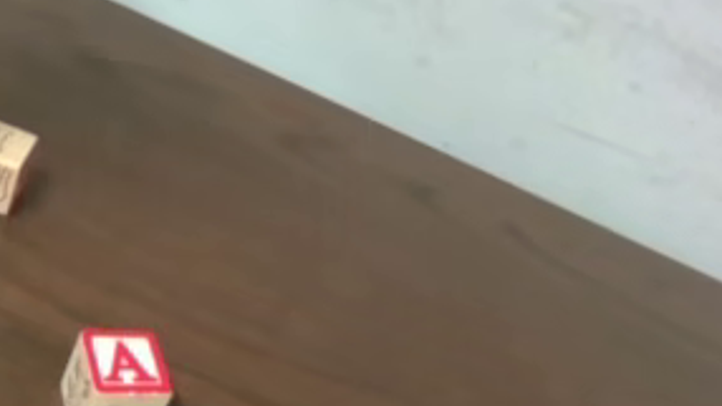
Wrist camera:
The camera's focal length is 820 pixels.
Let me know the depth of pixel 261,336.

14.8 inches

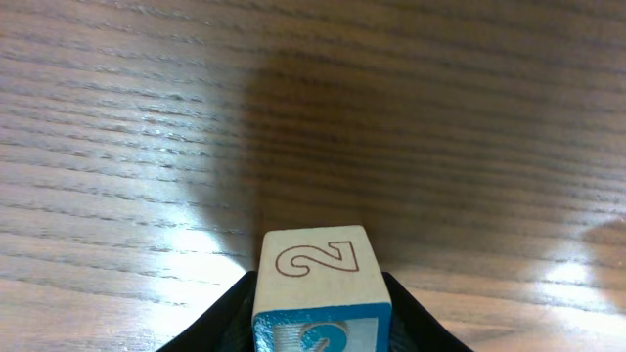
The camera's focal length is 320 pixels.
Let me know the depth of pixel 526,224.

3.8 inches

